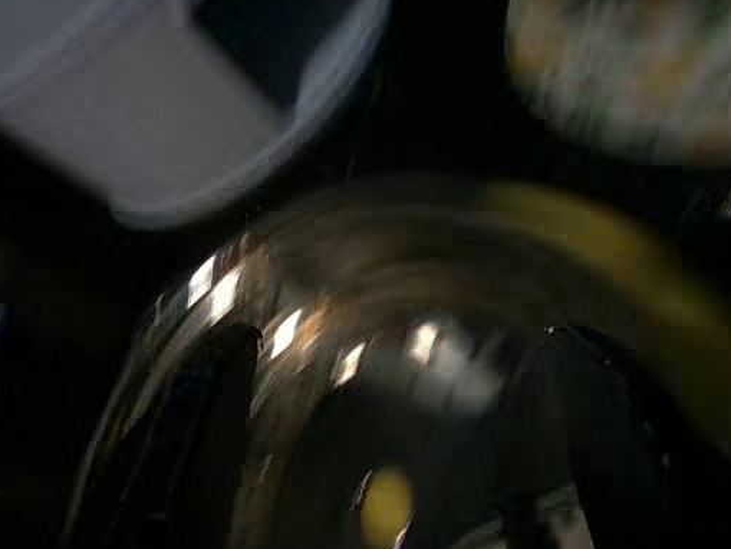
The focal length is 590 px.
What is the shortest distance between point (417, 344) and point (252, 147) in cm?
16.0

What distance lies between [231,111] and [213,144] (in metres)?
0.02

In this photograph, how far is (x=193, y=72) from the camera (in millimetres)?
257

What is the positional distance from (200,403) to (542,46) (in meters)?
0.21

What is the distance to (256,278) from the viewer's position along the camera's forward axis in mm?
200

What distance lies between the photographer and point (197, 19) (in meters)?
0.25

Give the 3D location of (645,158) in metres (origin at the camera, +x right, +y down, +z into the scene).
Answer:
(0.096, -0.040, 0.198)

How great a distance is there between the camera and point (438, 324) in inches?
7.07

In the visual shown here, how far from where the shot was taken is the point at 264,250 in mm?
197

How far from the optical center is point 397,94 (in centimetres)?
28.8

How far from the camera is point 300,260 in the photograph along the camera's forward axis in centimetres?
19.7

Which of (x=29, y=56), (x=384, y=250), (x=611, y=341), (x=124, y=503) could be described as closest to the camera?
(x=124, y=503)

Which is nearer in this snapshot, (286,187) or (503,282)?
(503,282)

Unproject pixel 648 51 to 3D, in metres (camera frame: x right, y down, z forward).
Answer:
(0.101, -0.080, 0.207)

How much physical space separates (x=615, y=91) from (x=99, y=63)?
20.6 cm

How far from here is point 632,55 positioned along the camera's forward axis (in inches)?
8.24

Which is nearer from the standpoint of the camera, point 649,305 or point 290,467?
point 649,305

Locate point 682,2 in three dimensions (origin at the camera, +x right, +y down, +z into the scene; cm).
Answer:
(11.5, -9.9, 20.9)

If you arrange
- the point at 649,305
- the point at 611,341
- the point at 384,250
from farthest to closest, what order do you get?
the point at 384,250, the point at 649,305, the point at 611,341

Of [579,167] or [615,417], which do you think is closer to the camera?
[615,417]

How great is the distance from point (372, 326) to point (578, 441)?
100 millimetres

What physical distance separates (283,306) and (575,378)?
12.3 centimetres

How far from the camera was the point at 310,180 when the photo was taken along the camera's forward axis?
0.951ft
